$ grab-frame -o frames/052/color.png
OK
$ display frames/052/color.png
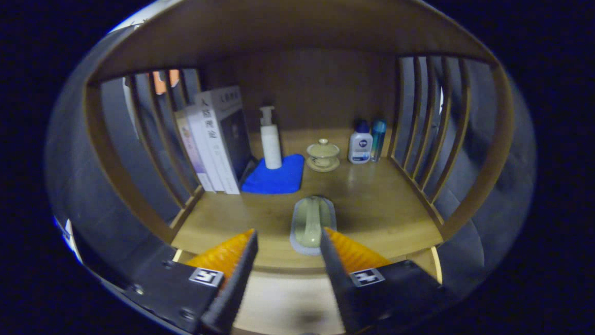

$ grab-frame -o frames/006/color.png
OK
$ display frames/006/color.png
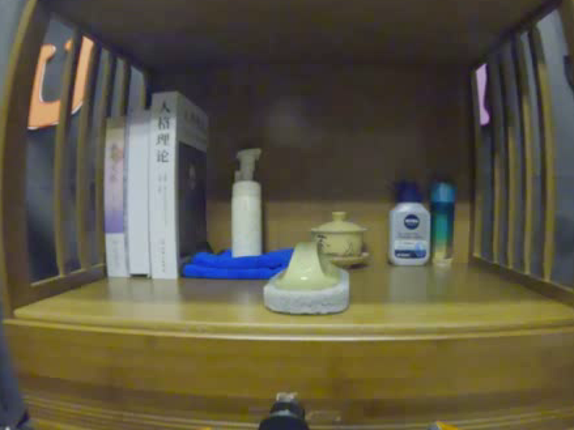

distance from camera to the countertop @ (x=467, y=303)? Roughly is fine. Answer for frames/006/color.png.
36cm
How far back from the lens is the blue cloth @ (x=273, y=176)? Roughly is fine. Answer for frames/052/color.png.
41cm
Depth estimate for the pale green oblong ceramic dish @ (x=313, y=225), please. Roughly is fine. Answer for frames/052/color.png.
23cm
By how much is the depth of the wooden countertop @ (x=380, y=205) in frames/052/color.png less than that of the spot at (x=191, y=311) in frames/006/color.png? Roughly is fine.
5cm
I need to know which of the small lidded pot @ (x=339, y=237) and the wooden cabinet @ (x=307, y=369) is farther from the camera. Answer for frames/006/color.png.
the small lidded pot
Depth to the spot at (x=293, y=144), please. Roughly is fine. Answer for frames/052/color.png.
47cm
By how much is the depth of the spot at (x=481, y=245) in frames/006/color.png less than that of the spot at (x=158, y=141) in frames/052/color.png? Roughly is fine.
13cm
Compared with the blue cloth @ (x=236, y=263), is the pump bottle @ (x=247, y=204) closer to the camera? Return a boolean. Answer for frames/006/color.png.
false
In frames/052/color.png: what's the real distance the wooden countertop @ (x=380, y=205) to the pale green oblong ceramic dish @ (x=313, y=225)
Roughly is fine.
17cm
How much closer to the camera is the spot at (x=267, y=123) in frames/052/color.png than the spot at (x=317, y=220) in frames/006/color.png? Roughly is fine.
26cm
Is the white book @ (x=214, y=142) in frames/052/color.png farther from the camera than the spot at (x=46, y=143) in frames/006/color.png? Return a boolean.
false
